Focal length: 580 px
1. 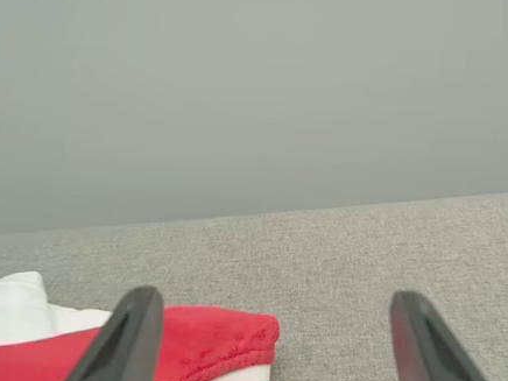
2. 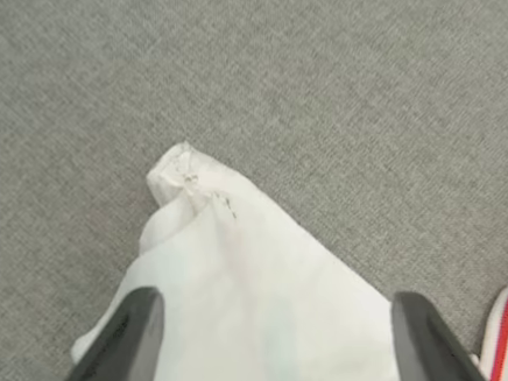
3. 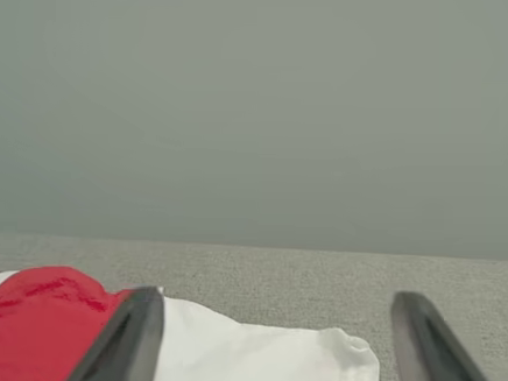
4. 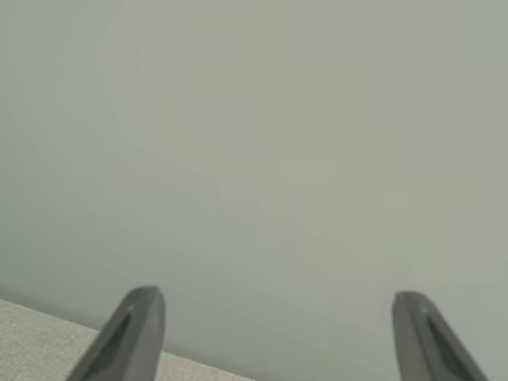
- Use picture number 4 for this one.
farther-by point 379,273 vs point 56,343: 19 cm
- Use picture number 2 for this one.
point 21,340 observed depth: 18 cm
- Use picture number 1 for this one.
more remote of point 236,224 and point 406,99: point 406,99
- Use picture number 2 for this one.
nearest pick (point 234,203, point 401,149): point 234,203
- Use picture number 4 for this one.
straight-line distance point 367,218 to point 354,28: 17 cm
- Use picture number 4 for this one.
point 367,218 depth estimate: 53 cm
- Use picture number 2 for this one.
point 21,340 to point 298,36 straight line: 15 cm
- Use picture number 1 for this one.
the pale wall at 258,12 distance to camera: 56 cm
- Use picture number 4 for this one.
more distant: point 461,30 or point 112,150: point 112,150
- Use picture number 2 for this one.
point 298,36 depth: 22 cm
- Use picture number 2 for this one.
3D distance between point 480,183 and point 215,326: 12 cm
